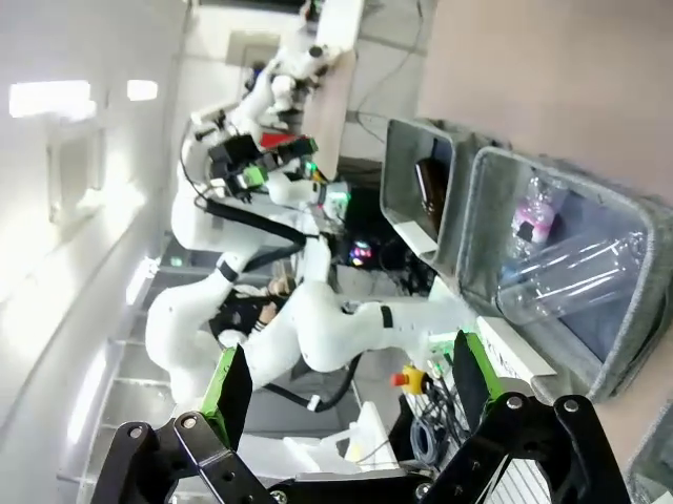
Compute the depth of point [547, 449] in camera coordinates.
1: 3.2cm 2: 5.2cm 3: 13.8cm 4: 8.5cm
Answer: 4
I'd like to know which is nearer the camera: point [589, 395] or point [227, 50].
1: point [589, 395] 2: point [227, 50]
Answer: 1
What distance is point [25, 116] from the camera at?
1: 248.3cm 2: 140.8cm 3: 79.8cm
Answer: 2
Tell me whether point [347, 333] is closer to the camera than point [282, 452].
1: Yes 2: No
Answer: 1
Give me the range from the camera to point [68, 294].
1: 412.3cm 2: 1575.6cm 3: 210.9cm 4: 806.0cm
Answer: 3
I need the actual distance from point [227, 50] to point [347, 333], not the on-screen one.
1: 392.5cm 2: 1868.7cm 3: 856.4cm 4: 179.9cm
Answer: 1
